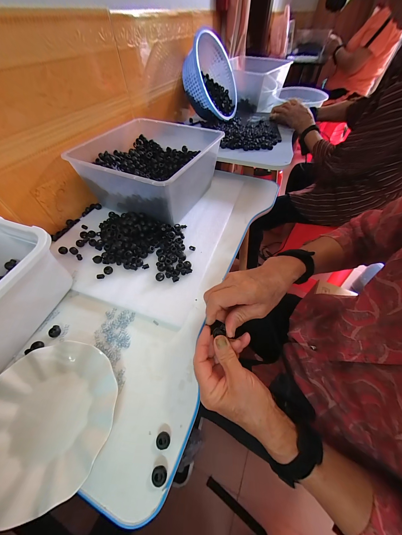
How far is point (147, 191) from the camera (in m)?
0.47
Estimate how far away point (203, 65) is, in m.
0.72
